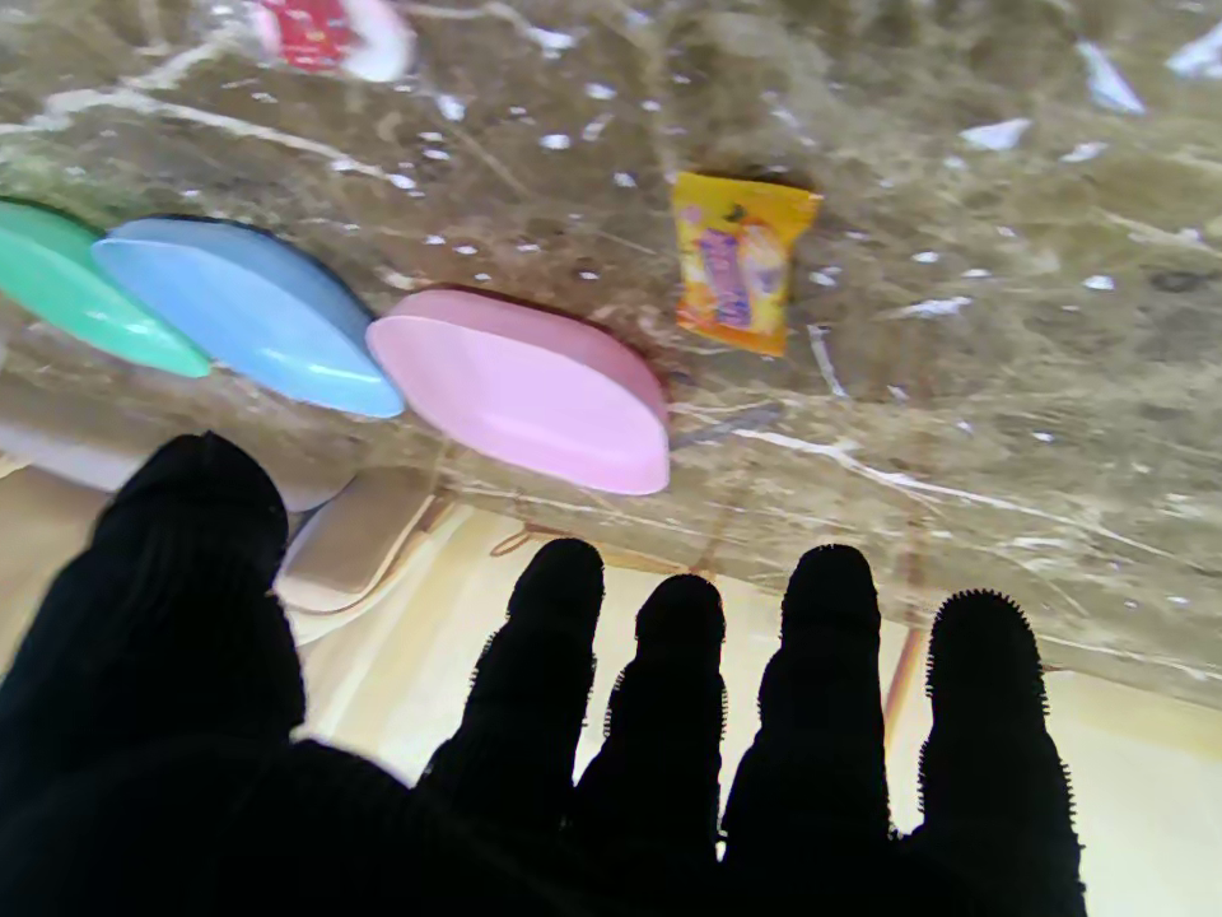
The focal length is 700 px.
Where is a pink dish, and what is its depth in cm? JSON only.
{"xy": [536, 415], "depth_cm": 33.8}
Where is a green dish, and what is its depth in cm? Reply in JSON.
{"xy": [9, 240], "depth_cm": 32.1}
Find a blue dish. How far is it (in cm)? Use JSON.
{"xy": [259, 303], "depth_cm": 30.3}
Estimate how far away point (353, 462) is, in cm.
64.0
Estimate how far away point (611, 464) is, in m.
0.35
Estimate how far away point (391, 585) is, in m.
0.61
